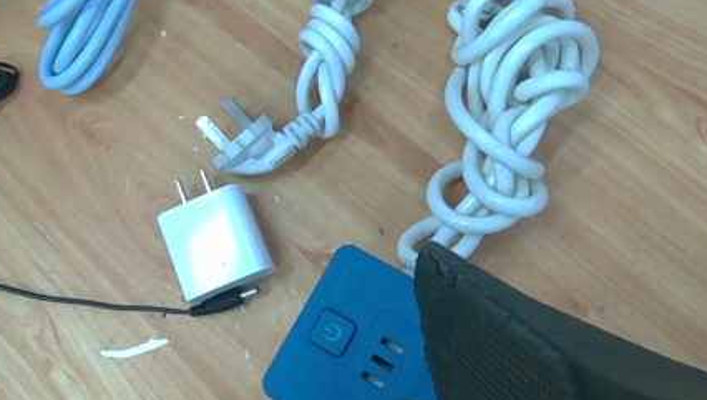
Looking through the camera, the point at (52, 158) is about thirty-five centimetres away.
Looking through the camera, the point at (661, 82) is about thirty-five centimetres away.
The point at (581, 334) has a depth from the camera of ten centimetres.
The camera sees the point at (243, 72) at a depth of thirty-six centimetres.
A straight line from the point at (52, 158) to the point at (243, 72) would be eleven centimetres long.
